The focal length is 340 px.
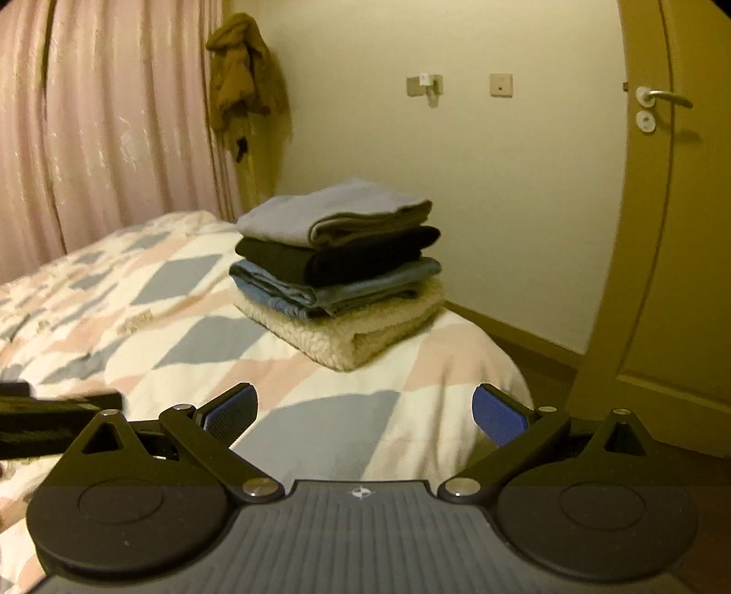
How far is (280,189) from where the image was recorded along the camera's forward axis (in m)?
2.229

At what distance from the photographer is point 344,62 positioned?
1402mm

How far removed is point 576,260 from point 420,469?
1134mm

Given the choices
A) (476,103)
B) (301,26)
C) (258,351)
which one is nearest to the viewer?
(258,351)

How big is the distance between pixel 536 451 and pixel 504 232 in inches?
53.35

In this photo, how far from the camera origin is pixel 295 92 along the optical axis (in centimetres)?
172.6

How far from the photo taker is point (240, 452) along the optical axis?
285 millimetres

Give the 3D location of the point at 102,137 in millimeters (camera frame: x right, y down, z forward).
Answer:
(-1452, -971, 1313)

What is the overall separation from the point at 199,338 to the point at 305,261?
246 mm

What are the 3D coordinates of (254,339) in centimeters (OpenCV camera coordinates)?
(-16.0, 4.1, 49.0)

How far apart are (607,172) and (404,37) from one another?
3.294 feet

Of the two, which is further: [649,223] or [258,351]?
[649,223]

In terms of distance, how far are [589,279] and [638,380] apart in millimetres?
436

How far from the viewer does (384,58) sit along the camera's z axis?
1.253 metres

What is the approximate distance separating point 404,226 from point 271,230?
0.175m

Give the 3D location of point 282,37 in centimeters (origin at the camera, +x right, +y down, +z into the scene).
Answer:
(-50.2, -170.8, 158.8)

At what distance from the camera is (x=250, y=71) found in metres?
1.525

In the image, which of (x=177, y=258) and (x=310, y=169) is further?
(x=310, y=169)

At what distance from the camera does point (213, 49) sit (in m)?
1.376

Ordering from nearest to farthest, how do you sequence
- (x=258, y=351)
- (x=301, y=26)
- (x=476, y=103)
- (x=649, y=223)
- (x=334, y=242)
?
(x=334, y=242) < (x=258, y=351) < (x=649, y=223) < (x=476, y=103) < (x=301, y=26)

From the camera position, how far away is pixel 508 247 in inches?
50.34

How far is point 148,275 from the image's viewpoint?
25.86 inches
